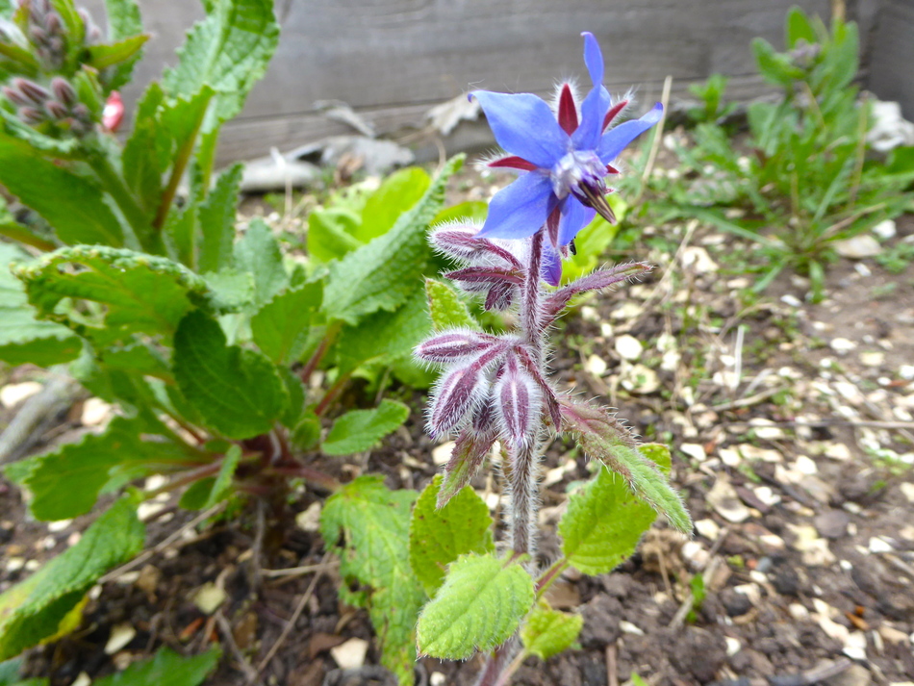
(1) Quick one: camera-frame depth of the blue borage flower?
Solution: 3.3 inches.
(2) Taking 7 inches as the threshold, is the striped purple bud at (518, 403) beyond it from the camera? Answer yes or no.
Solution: No.
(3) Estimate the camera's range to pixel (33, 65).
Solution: 5.3 inches.
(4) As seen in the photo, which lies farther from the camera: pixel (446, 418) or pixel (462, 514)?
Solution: Pixel (462, 514).
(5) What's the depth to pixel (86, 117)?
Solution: 5.4 inches.
